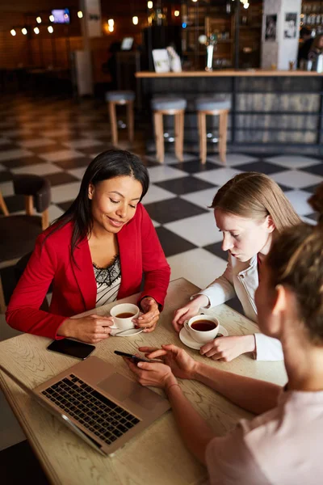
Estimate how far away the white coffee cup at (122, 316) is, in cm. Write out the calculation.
Edge pixels: (109, 313), (139, 313)
Physical span ≈ 8.9 cm
Apparent span = 139 - 109 = 30 px
Focal length ≈ 460 px
Distance = focal length · physical span / apparent span = 460 · 8.9 / 30 = 136.5 cm
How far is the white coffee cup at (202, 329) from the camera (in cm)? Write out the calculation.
Edge pixels: (184, 327), (219, 327)
Physical span ≈ 9.5 cm
Apparent span = 219 - 184 = 35 px
Distance = focal length · physical span / apparent span = 460 · 9.5 / 35 = 124.9 cm
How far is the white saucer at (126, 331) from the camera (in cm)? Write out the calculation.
Edge pixels: (110, 331), (142, 332)
Physical span ≈ 9.1 cm
Apparent span = √((142 - 110)² + (332 - 331)²) = 32 px
Distance = focal length · physical span / apparent span = 460 · 9.1 / 32 = 130.8 cm
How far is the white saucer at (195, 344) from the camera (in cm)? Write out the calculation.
Edge pixels: (178, 336), (228, 334)
Physical span ≈ 13.8 cm
Apparent span = √((228 - 178)² + (336 - 334)²) = 50 px
Distance = focal length · physical span / apparent span = 460 · 13.8 / 50 = 127.0 cm
